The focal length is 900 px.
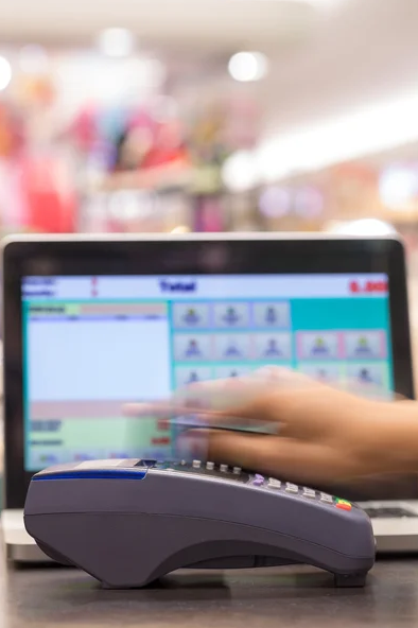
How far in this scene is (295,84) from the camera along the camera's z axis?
5.90 meters

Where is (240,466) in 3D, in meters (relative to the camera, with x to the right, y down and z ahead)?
(0.02, 0.10, 0.59)

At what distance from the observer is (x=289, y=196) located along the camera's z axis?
19.5 ft

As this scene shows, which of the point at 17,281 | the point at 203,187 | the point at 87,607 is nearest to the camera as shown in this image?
the point at 87,607

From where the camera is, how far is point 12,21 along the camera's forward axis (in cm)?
236

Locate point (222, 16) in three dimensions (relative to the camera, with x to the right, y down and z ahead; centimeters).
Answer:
(4, -80, 243)

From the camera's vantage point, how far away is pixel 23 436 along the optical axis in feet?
2.30

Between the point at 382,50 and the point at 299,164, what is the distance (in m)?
3.08

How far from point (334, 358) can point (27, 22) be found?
191 centimetres

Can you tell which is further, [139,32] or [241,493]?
[139,32]

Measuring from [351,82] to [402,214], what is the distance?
988 mm

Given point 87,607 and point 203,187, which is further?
point 203,187

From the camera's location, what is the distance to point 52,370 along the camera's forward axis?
0.72 meters

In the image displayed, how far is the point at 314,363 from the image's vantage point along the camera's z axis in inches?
29.4

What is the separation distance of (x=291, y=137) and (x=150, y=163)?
12.8 feet

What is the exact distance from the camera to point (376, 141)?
6620 mm

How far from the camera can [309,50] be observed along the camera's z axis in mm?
4975

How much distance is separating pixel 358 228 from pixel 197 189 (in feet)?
5.00

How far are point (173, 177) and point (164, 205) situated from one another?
210 millimetres

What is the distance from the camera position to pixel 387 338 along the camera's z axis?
754 mm

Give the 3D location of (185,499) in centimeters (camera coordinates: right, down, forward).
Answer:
(-1, 11, 53)

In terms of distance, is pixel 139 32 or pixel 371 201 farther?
pixel 371 201

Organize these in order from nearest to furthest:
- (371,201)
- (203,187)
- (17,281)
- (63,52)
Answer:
(17,281) < (203,187) < (63,52) < (371,201)
